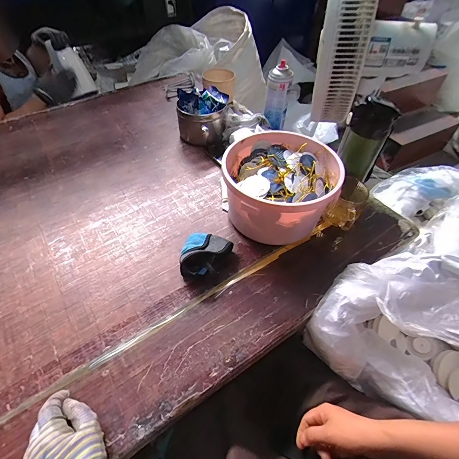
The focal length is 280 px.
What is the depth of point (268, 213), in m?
0.508
